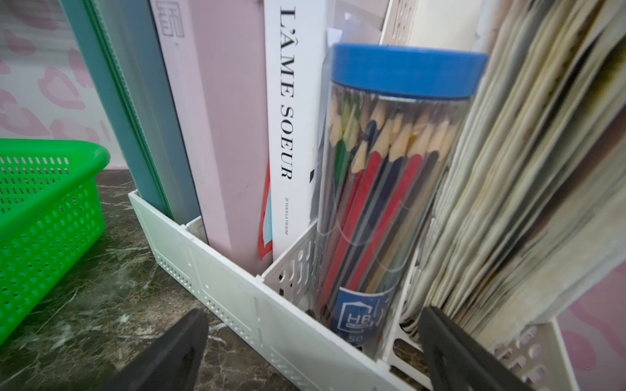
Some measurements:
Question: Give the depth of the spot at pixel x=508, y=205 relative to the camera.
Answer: 4.5 inches

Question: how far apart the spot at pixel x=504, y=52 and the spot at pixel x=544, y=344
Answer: 6.0 inches

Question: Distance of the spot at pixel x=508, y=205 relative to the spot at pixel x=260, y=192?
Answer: 6.4 inches

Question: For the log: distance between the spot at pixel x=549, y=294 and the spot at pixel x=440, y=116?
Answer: 4.5 inches

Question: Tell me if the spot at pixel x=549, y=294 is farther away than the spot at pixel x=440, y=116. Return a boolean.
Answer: true

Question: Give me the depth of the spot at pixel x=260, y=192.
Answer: 7.4 inches

